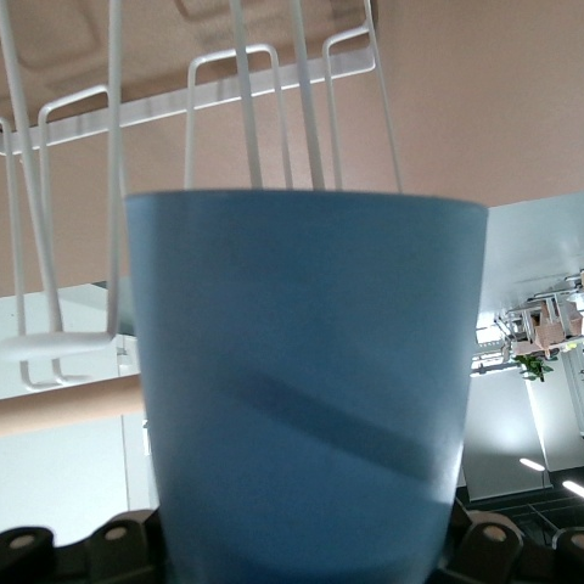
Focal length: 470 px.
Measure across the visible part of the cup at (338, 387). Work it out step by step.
Real size: about 6.4 cm
Edge pixels: (144, 387), (467, 387)
Apparent size = 467 - 144 = 323 px
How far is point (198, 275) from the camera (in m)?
0.08
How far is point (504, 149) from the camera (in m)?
0.40
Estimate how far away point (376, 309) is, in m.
0.08
